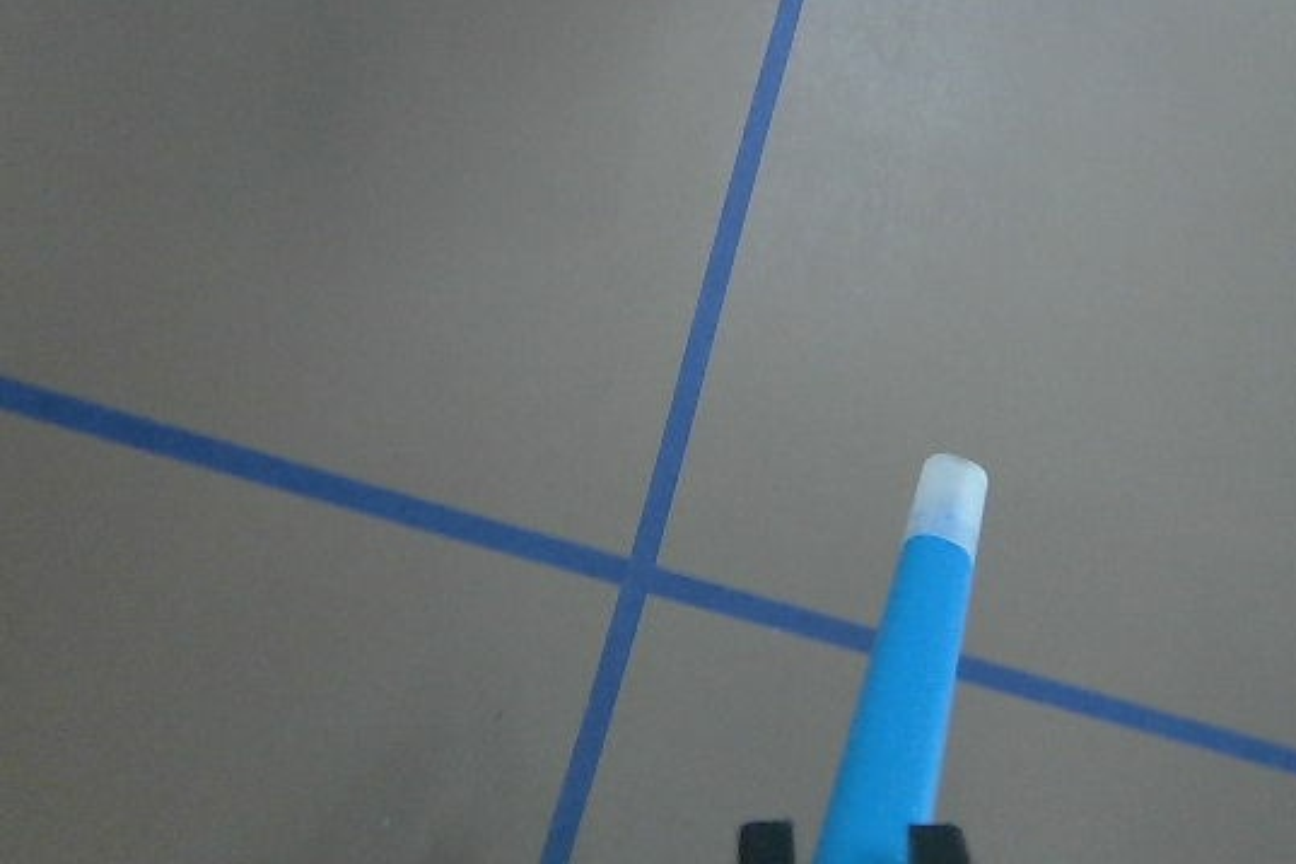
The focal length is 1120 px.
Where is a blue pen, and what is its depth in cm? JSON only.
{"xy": [894, 761], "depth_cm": 17.3}
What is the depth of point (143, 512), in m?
0.367
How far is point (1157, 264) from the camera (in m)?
0.523
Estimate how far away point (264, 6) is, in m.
0.413
